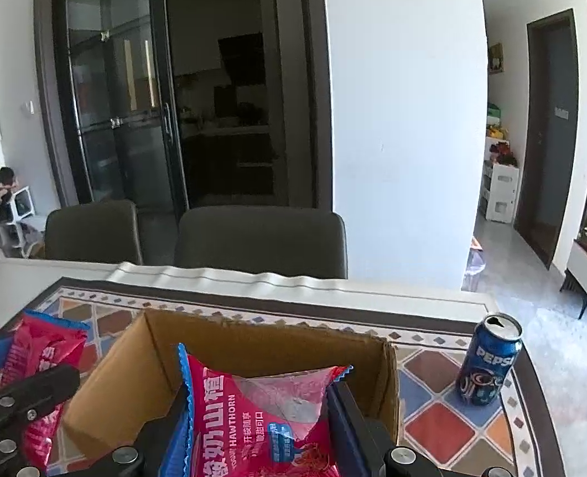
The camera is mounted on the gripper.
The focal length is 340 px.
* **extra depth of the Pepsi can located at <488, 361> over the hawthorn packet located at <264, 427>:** 229 millimeters
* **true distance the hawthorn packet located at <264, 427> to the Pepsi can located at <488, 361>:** 332 millimeters
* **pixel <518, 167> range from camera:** 2807 millimeters
